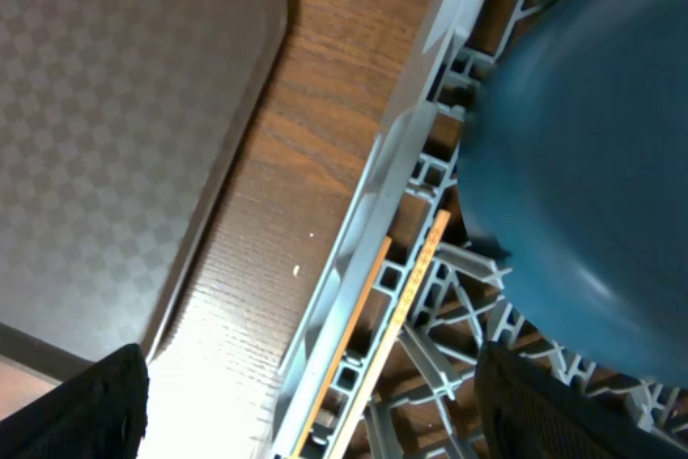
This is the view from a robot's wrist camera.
> How far the fingers are from the large dark blue bowl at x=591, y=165, in centimeters? A rough figure will do. Spell it out.
Fifteen centimetres.
